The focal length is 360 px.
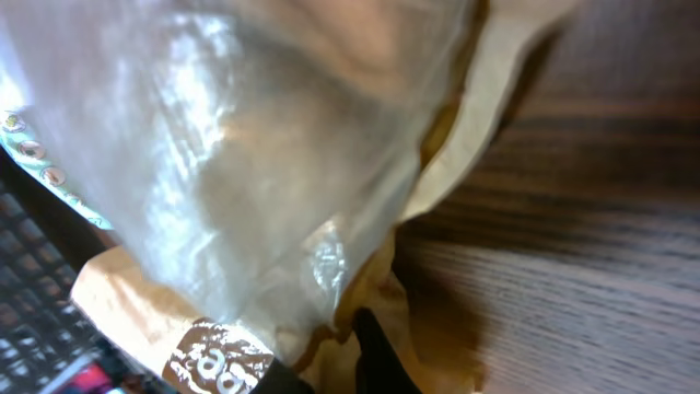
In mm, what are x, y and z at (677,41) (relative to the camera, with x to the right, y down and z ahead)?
(48, -22, 51)

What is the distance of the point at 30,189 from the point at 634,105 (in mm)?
560

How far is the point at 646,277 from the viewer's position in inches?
2.75

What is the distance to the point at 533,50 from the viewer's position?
0.205 ft

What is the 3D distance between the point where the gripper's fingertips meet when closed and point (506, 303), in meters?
0.044

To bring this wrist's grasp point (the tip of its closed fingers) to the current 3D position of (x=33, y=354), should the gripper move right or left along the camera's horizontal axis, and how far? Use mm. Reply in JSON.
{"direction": "left", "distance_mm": 392}

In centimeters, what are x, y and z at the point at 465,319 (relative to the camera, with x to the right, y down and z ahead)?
(3.6, 3.8, 10.9)

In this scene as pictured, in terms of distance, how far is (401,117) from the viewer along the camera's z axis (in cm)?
8.7

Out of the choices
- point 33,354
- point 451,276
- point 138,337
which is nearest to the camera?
point 451,276

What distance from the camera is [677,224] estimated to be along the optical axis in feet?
0.204

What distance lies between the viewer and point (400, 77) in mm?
81

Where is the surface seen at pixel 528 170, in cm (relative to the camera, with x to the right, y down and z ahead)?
(3.8, -0.5, 7.3)

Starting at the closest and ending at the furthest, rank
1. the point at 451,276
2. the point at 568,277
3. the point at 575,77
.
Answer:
the point at 575,77 → the point at 568,277 → the point at 451,276

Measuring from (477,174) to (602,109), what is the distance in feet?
0.091

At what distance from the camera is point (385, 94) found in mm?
86

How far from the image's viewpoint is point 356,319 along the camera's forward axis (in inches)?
3.36

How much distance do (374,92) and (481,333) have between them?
7.8cm

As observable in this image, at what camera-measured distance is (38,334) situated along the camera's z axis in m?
0.442

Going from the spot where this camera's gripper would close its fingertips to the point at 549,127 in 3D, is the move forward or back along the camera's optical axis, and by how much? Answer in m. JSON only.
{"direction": "back", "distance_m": 0.028}

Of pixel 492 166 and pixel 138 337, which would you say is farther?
pixel 138 337

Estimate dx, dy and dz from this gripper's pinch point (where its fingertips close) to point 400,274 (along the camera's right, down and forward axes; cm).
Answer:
(1.8, -0.9, 2.2)

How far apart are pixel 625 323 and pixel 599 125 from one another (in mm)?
47

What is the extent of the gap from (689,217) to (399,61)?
2.39 inches

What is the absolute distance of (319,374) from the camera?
2.46 inches

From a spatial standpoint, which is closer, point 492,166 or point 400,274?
point 492,166

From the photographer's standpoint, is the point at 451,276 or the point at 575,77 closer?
the point at 575,77

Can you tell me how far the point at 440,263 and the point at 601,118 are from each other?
56 millimetres
